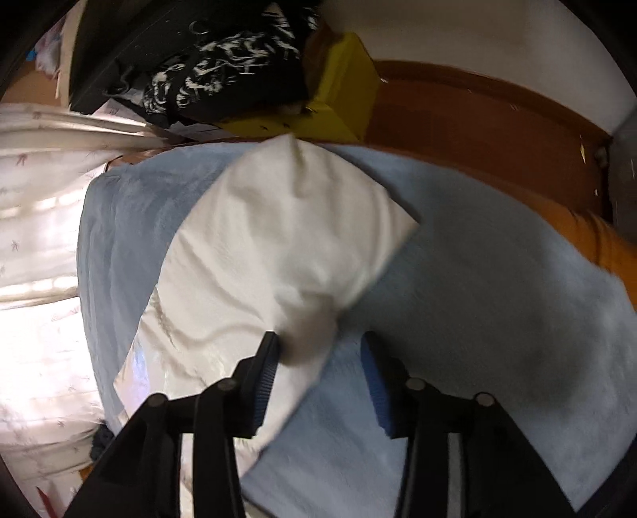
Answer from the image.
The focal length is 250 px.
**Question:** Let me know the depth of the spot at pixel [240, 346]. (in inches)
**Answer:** Around 5.5 in.

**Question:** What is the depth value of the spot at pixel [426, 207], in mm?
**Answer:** Close to 122 mm.

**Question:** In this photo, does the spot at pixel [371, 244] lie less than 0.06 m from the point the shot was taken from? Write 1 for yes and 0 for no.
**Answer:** 0

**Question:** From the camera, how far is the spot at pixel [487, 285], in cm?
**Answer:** I'd estimate 10.6 cm.

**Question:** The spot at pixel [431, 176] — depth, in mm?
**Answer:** Close to 121 mm.

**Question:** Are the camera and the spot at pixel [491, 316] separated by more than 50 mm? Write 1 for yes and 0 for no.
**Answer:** 1

